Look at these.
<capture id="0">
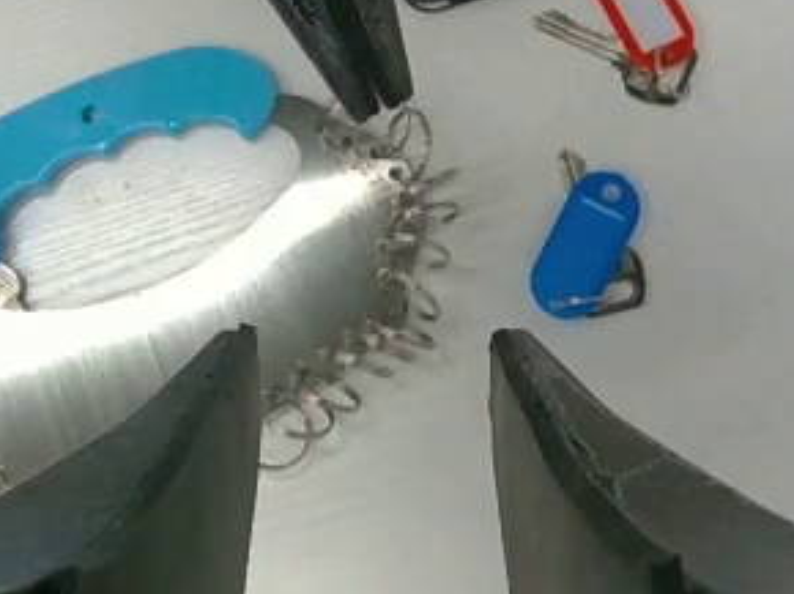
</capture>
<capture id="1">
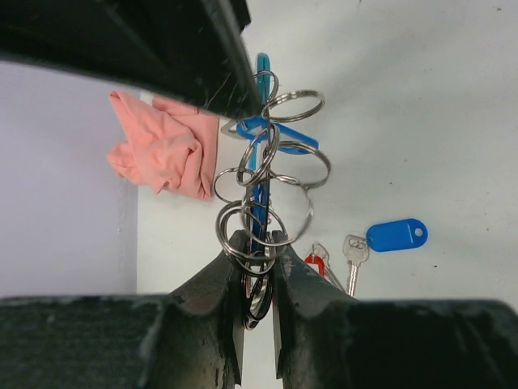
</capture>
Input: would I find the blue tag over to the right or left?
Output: right
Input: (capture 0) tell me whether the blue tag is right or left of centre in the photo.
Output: right
